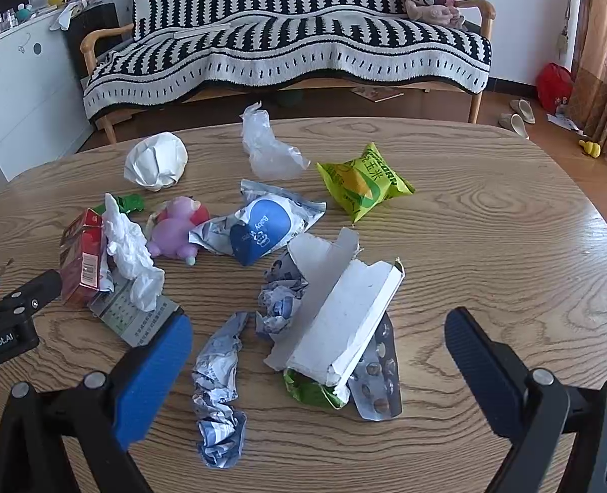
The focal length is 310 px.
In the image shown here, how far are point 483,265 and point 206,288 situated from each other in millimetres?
265

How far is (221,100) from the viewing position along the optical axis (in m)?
1.58

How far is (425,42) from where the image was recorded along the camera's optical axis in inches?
32.99

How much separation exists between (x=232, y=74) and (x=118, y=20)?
1211mm

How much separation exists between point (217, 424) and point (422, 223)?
10.40 inches

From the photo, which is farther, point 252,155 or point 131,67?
point 131,67

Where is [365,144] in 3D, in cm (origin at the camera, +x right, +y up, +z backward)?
(8.5, 14.2, -40.8)

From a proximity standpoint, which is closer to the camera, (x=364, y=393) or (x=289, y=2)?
(x=364, y=393)

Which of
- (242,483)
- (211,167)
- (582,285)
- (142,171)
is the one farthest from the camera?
(211,167)

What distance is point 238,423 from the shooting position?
7.02 inches

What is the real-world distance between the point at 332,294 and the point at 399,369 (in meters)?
0.08

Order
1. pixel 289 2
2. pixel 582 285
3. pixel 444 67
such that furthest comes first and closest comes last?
pixel 289 2
pixel 444 67
pixel 582 285

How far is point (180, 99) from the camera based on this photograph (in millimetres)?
978

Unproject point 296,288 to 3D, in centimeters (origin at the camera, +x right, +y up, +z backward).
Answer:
(-0.6, -3.3, -24.0)

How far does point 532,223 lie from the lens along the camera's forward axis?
0.29m

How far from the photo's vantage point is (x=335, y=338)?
0.19 meters

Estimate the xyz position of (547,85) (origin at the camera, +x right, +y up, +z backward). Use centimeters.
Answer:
(167.0, 108.5, -141.3)

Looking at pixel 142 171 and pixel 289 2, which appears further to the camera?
pixel 289 2

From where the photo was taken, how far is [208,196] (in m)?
0.36

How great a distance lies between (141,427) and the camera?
68mm

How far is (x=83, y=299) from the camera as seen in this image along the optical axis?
0.25 m

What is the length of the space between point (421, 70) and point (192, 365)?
1.10 meters

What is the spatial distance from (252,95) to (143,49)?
735mm
